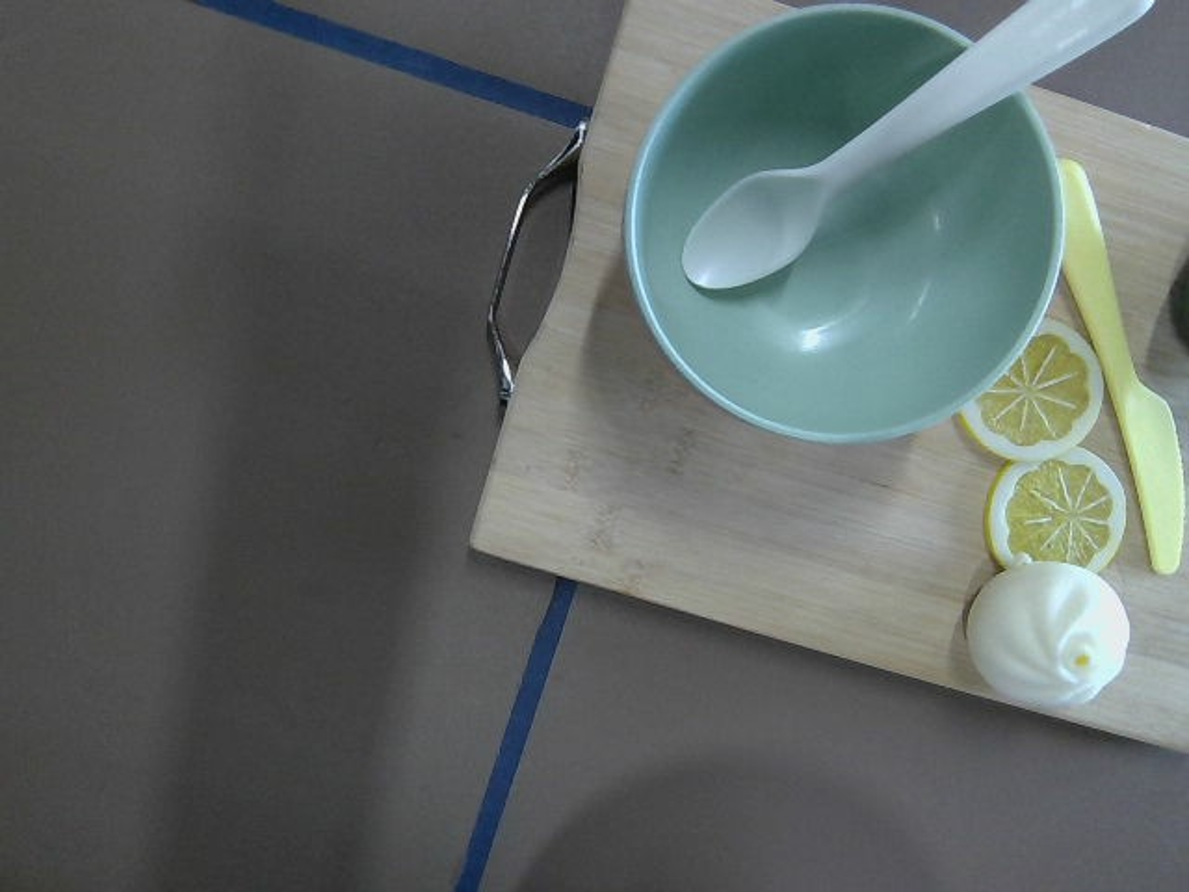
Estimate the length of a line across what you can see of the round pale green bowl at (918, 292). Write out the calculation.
True size: about 13.5 cm
Edge pixels: (689, 75), (998, 376)
Size in the image = sqrt((998 - 689)^2 + (376 - 75)^2) = 431 px
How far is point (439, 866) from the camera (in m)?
0.36
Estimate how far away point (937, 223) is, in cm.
30.6
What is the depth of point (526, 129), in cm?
34.1
